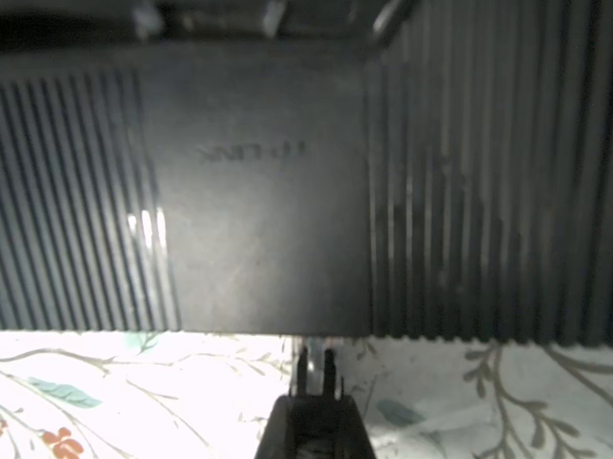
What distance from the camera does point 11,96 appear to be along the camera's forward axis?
6.1cm

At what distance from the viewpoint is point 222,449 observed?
110 millimetres

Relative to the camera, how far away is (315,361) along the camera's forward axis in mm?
85

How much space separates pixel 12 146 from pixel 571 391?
13.4 centimetres

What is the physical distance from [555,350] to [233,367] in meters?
0.087

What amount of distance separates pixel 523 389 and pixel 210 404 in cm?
9.0

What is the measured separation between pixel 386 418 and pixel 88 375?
0.318 feet

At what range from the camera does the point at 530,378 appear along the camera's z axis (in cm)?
8.5

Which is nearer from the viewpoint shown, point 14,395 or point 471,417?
point 471,417

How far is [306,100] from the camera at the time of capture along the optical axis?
0.053 meters

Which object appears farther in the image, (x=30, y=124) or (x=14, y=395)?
(x=14, y=395)

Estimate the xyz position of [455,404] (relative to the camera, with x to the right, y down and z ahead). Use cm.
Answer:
(4.1, 4.5, 9.1)

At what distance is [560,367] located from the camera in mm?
83

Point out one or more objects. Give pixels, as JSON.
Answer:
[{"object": "switch", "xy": [321, 192]}]

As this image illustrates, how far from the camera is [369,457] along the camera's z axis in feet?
0.236

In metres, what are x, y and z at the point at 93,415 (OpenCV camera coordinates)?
(-0.073, 0.060, 0.118)

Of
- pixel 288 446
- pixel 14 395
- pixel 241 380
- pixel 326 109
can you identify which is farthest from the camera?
pixel 14 395

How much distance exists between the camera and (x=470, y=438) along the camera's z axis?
92 mm
